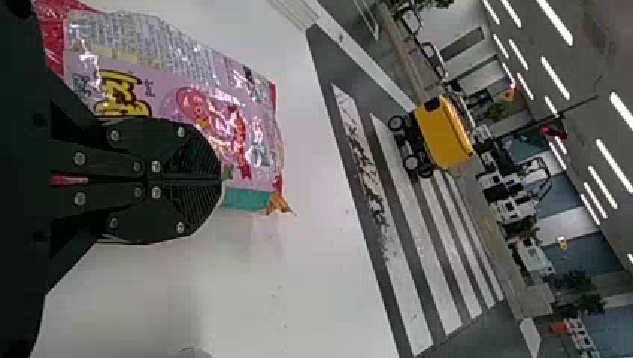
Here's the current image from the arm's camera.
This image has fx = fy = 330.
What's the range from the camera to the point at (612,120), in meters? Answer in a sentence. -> Looking through the camera, the point at (612,120) is about 5.516 meters away.
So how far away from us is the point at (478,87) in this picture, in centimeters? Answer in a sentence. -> From the lens, the point at (478,87) is about 1283.4 centimeters away.
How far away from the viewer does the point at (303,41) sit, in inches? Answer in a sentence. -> The distance from the camera to the point at (303,41) is 26.5 inches.
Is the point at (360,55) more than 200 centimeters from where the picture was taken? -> yes
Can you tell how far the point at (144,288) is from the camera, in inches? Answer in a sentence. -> From where the picture was taken, the point at (144,288) is about 8.7 inches away.
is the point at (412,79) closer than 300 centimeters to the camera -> no
